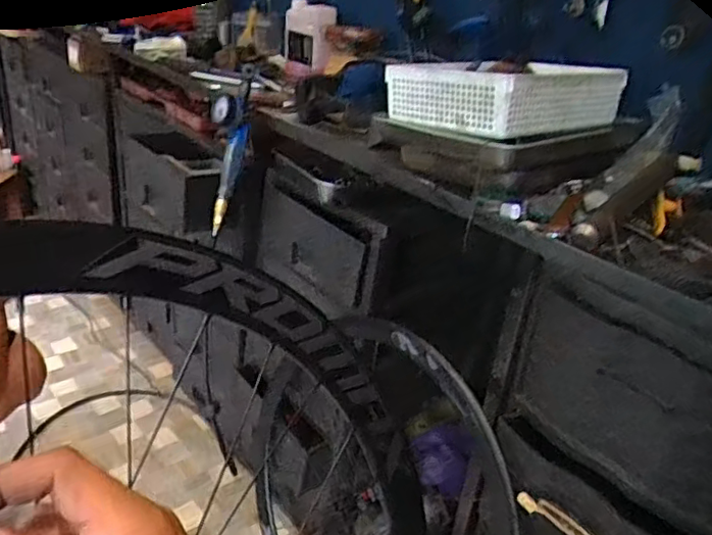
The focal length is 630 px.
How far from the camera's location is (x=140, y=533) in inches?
10.04

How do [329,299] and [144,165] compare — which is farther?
[144,165]

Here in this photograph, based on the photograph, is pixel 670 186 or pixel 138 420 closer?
pixel 670 186

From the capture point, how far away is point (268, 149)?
124.3 cm

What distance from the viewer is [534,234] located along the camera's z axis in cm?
78.8

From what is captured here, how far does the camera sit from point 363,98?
1.12 meters

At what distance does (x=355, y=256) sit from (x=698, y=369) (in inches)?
22.90

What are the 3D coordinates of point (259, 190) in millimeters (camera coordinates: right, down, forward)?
(-196, -157, 1280)

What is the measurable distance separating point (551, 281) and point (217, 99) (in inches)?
27.74

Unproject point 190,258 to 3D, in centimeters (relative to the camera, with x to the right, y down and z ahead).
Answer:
(-9.7, -0.5, 36.8)

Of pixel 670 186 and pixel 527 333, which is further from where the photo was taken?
pixel 670 186

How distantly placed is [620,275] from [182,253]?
52.1 cm

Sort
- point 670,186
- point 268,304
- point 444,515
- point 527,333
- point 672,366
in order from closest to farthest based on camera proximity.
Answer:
point 268,304 → point 672,366 → point 527,333 → point 670,186 → point 444,515

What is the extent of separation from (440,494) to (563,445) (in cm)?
39.2

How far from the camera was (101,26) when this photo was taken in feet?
5.86

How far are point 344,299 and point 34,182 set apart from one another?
1964mm

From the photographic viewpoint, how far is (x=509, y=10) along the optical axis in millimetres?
1113

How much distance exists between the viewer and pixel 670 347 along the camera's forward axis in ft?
2.30

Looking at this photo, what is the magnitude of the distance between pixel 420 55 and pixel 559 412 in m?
0.84

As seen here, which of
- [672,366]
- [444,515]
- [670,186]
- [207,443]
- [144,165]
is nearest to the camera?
[672,366]

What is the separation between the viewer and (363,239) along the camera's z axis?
108.2cm

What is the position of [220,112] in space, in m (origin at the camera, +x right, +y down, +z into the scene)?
(-0.249, -0.285, 1.159)

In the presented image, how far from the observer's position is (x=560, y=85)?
0.89 meters
